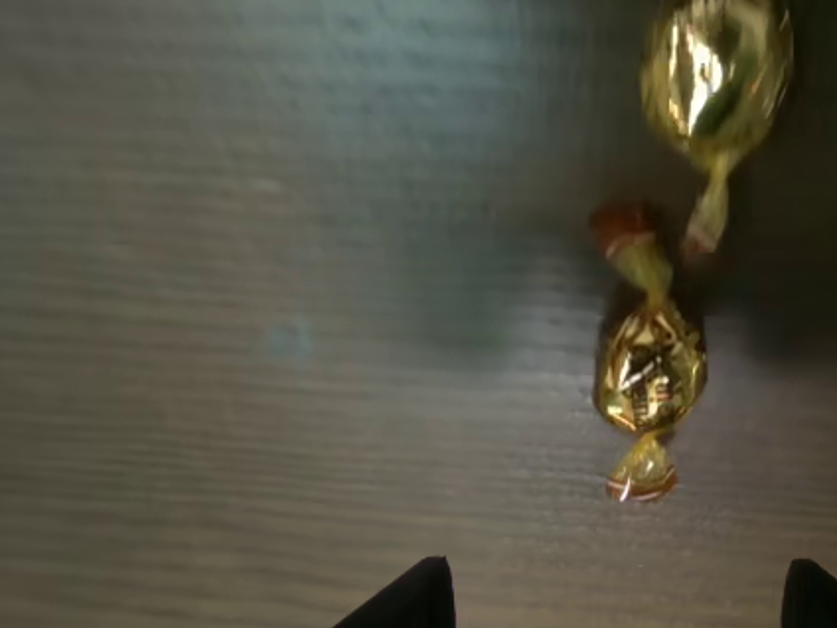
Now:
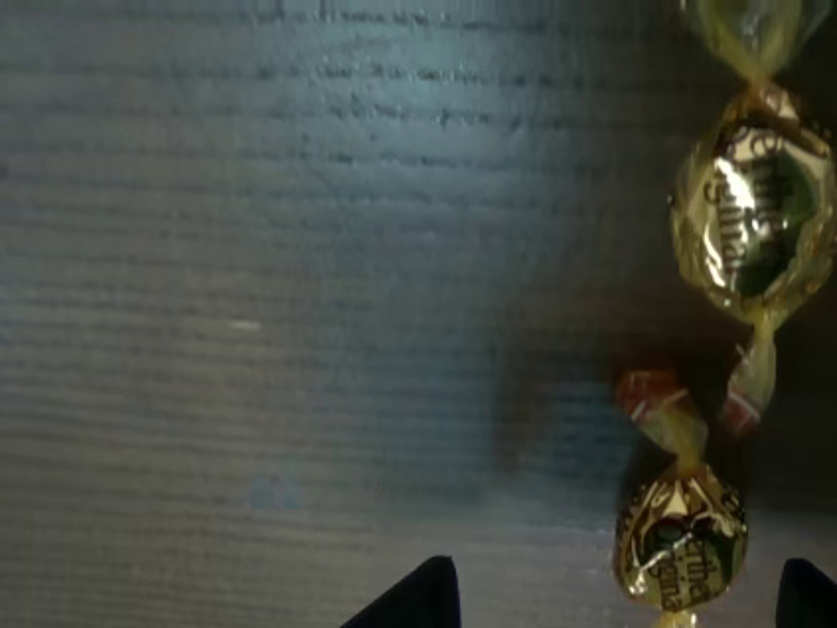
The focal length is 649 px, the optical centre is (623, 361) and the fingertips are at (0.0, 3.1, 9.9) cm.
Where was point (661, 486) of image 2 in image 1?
[633, 319]
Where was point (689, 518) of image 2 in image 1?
[657, 344]
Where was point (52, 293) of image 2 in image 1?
[87, 155]
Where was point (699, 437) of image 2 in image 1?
[665, 276]
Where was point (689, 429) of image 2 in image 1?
[657, 269]
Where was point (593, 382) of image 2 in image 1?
[575, 235]
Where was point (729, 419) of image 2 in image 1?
[689, 253]
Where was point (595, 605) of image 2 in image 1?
[578, 446]
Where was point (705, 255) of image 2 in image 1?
[667, 106]
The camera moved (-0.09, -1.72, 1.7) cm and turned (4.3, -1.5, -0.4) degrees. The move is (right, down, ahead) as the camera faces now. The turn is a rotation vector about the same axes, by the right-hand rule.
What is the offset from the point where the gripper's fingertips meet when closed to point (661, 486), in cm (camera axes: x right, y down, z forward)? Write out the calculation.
Match in image 1: (633, 319)
Lens distortion: small
Corrected for the turn = (633, 319) rotated by (-4.3, 1.5, 0.4) degrees = (650, 368)
Parallax in y = 368 - 486 = -118 px
Pixels from centre = 368 - 361 = 7 px
Depth = (focal length * move down - pixels from centre * move ahead) / parallax = (649 * (-1.72) - 7 * 1.7) / (-118) = (-1116.28 - 11.9) / (-118) = -1128.18 / (-118) = 9.6 cm
Right of the camera = (x - centre x) * depth / focal length = (661 - 623) * 9.6 / 649 = 0.6 cm
Down from the camera = (y - centre y) * depth / focal length = (486 - 361) * 9.6 / 649 = 1.8 cm
From the fingertips = (right, down, depth) - fingertips = (0.6, 1.8, 9.6) - (0.0, 3.1, 9.9) = (0.6, -1.3, -0.3) cm
Would the fingertips close on that exact spot? maybe
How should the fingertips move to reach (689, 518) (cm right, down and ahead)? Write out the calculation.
Match in image 1: (657, 344)
Lens distortion: small
Corrected for the turn = (657, 344) rotated by (-4.3, 1.5, 0.4) degrees = (674, 393)
Parallax in y = 393 - 518 = -125 px
Pixels from centre = 393 - 361 = 32 px
Depth = (focal length * move down - pixels from centre * move ahead) / parallax = (649 * (-1.72) - 32 * 1.7) / (-125) = (-1116.28 - 54.4) / (-125) = -1170.68 / (-125) = 9.4 cm
Right of the camera = (x - centre x) * depth / focal length = (689 - 623) * 9.4 / 649 = 1.0 cm
Down from the camera = (y - centre y) * depth / focal length = (518 - 361) * 9.4 / 649 = 2.3 cm
From the fingertips = (right, down, depth) - fingertips = (1.0, 2.3, 9.4) - (0.0, 3.1, 9.9) = (1.0, -0.8, -0.5) cm
Would the fingertips close on that exact spot? yes
